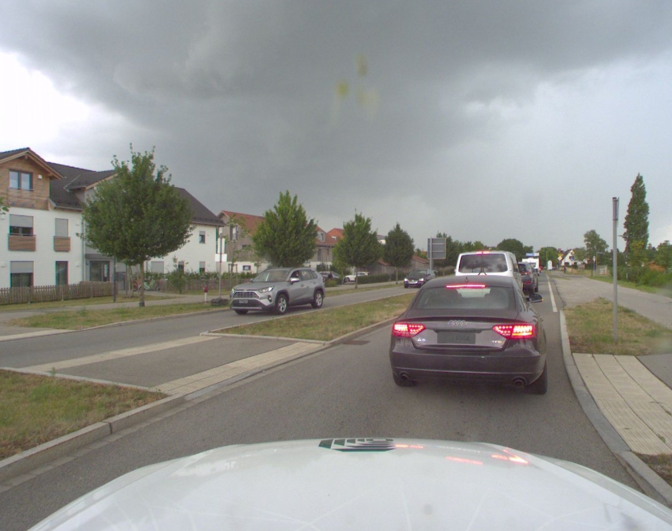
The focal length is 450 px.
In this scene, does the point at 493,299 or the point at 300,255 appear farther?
the point at 300,255

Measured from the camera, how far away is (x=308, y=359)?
7.85 m

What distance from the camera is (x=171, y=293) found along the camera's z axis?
110 feet

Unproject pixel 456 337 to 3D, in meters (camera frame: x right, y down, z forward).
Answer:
(1.30, 0.77, 4.88)

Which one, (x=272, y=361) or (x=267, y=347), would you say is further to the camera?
(x=267, y=347)

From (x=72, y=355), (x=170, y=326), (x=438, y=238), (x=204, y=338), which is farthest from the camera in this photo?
(x=438, y=238)

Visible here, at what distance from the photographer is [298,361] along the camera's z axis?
776 centimetres

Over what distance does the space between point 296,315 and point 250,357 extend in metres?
6.40

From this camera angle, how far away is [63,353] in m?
8.94

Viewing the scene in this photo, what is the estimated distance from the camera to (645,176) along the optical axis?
6786 centimetres

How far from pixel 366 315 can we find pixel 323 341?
4556 millimetres

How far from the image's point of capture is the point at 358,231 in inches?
1610

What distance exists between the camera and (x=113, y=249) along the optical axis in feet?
62.4

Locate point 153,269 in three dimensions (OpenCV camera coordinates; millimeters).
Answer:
(-15359, 328, 38890)

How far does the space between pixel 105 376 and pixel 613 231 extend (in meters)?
8.81

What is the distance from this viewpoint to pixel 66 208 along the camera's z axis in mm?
31346

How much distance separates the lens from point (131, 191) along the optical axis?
19.5 metres

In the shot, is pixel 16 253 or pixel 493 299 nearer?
pixel 493 299

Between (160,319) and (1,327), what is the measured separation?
4509 millimetres

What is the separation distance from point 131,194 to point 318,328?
496 inches

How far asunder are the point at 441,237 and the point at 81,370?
70037mm

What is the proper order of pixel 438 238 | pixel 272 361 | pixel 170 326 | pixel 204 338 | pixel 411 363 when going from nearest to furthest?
pixel 411 363
pixel 272 361
pixel 204 338
pixel 170 326
pixel 438 238

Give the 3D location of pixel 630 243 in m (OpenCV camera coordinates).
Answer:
(45.08, -3.33, 68.08)
